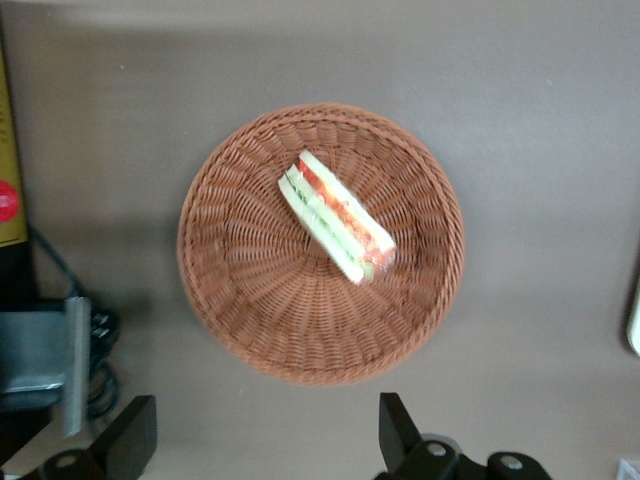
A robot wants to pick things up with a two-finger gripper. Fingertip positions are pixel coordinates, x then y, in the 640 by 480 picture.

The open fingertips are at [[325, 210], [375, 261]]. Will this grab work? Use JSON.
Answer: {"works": false, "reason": "finger_hits_object"}

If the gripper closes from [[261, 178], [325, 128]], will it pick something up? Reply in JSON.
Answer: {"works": false, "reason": "slips"}

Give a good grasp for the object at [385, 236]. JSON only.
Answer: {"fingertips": [[328, 263], [373, 208]]}

